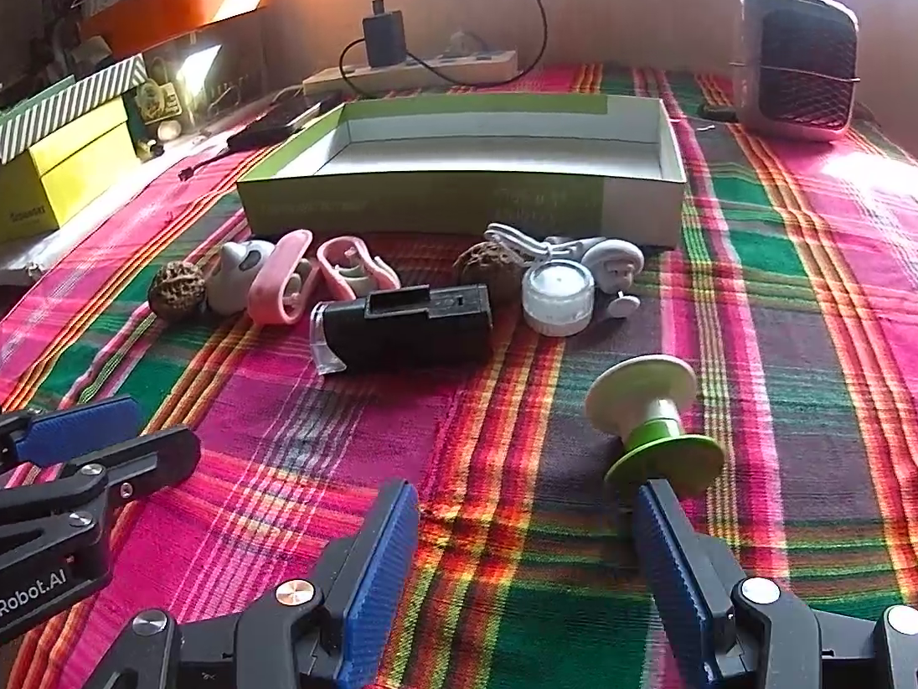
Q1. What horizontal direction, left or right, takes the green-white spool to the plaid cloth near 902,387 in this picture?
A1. right

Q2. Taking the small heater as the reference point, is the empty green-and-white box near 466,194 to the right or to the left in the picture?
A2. left

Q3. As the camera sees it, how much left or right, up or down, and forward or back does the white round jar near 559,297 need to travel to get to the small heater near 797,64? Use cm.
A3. right 21.0 / up 21.7 / forward 13.5

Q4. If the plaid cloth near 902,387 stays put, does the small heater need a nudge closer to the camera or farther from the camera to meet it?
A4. closer

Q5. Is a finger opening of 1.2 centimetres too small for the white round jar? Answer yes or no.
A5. yes

